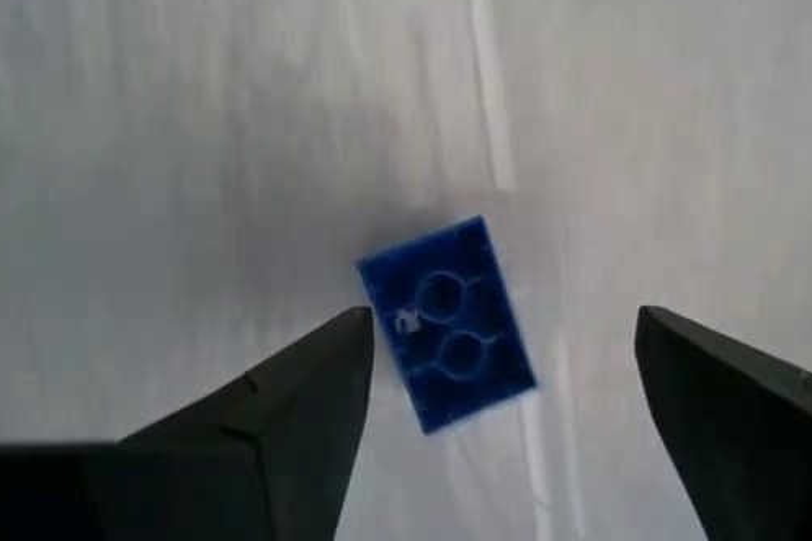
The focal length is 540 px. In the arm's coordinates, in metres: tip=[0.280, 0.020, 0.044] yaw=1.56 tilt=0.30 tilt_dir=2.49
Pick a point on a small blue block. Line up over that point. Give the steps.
Small blue block: pixel (450, 324)
Where the gripper would land: (471, 304)
Error right in the picture ≈ -0.005 m
Error up in the picture ≈ -0.005 m
Picture right, in the arm's axes = (cos(yaw), sin(yaw)) = (cos(1.56), sin(1.56)) = (0.011, 1.000)
Picture up, in the arm's axes = (-sin(yaw), cos(yaw)) = (-1.000, 0.011)
Move = error right * picture right + error up * picture up = -0.005 * (0.011, 1.000) + (-0.005) * (-1.000, 0.011) = (0.005, -0.005) m
Goal = tip + move = (0.280, 0.020) + (0.005, -0.005) = (0.285, 0.015) m
Length of the move = sqrt(0.005^2 + (-0.005)^2) = 0.007 m
Already lined up (within 0.02 m)? 0.007 < 0.02, so yes
